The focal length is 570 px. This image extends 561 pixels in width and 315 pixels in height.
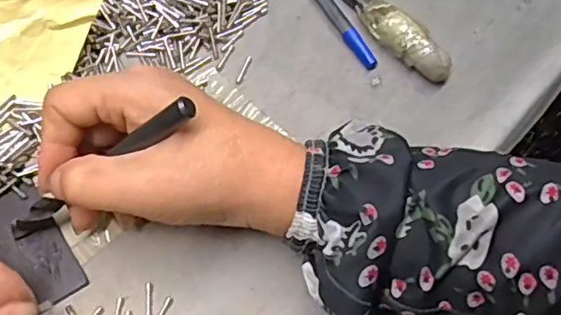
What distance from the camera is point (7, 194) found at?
0.913 feet

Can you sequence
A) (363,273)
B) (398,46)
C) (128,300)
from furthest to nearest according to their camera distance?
(398,46) → (128,300) → (363,273)

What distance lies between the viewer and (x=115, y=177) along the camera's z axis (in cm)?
21.5

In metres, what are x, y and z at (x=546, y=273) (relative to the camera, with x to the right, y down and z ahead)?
(0.098, 0.042, 0.220)

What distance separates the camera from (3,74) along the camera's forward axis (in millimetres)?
283

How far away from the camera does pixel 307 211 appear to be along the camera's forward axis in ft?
0.746

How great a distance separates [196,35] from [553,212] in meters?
0.195

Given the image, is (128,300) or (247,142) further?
(128,300)

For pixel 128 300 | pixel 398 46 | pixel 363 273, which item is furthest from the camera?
pixel 398 46

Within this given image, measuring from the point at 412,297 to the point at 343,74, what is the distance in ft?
0.408

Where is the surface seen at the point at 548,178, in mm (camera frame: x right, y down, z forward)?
(104, 8, 228)

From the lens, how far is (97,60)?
0.304 meters

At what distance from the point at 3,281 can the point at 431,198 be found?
17.8cm

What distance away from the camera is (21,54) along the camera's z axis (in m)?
0.285

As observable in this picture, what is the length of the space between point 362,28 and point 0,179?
0.205 meters

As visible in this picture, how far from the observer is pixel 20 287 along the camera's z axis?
0.786 ft

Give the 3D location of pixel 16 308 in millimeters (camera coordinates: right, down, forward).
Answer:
(-110, 63, 236)

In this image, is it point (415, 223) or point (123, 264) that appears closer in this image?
point (415, 223)

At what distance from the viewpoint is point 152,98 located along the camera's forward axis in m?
0.223

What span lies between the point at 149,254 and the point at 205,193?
70 millimetres

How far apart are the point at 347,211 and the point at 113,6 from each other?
0.184 meters

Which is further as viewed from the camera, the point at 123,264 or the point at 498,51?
the point at 498,51

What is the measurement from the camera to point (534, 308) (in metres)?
0.225
